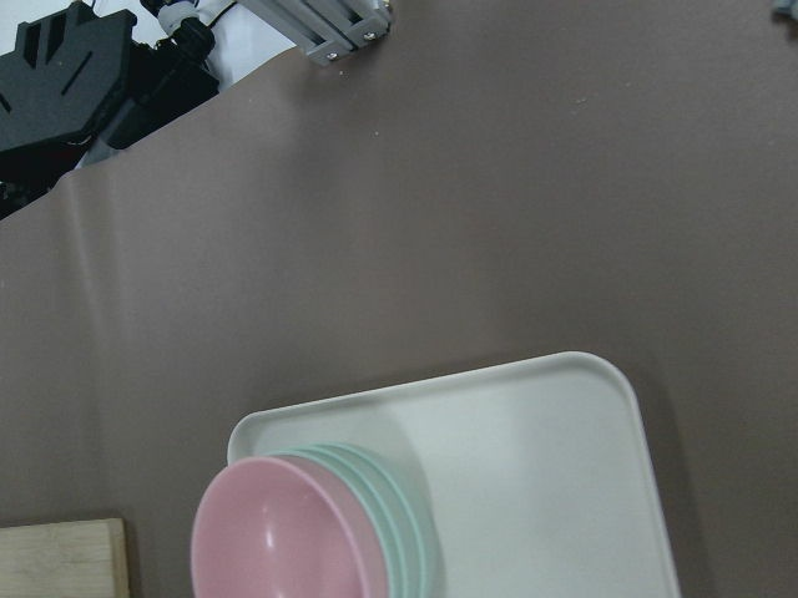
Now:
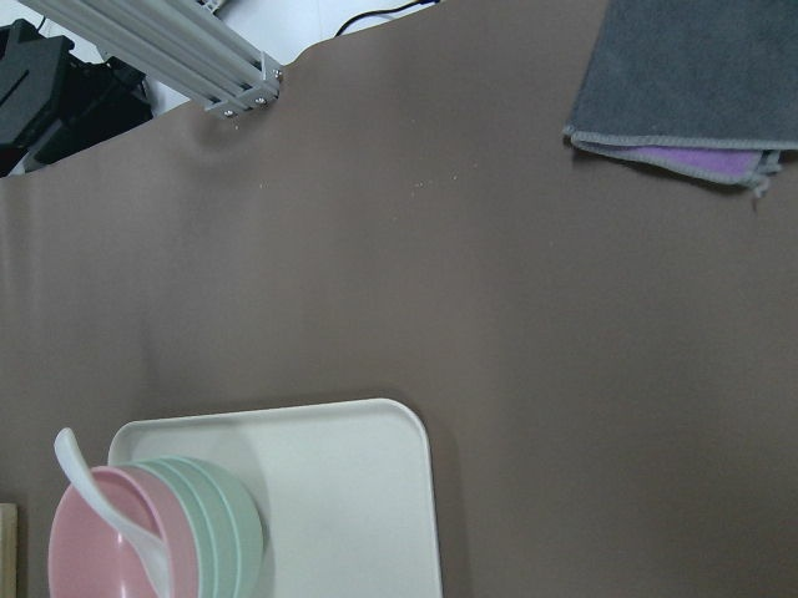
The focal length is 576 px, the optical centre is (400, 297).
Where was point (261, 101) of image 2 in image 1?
[370, 36]
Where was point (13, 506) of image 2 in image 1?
[119, 521]
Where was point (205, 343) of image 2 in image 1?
[327, 317]
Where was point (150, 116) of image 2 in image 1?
[217, 92]
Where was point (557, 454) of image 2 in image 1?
out of view
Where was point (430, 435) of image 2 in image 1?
[636, 389]
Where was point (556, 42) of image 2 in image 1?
out of view
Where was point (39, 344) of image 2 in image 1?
[130, 343]
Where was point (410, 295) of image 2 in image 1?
[584, 229]
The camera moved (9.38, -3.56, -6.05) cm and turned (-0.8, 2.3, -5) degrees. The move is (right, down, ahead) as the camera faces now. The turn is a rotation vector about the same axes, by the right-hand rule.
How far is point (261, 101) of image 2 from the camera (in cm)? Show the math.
Same point in image 1: (370, 36)
Lens distortion: small
Without the rotation = (370, 36) rotated by (0.8, -2.3, 5) degrees = (370, 23)
Parallax in x = 370 - 261 = 109 px
Pixels from centre = 370 - 400 = -30 px
Depth = (focal length * move right - pixels from centre * move ahead) / parallax = (576 * 9.38 - (-30) * (-6.05)) / 109 = (5402.88 - 181.5) / 109 = 5221.38 / 109 = 47.9 cm
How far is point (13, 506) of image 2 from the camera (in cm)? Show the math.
Same point in image 1: (119, 521)
Lens distortion: small
Without the rotation = (119, 521) rotated by (0.8, -2.3, 5) degrees = (73, 490)
Parallax in x = 73 - 13 = 60 px
Pixels from centre = 73 - 400 = -327 px
Depth = (focal length * move right - pixels from centre * move ahead) / parallax = (576 * 9.38 - (-327) * (-6.05)) / 60 = (5402.88 - 1978.35) / 60 = 3424.53 / 60 = 57.1 cm
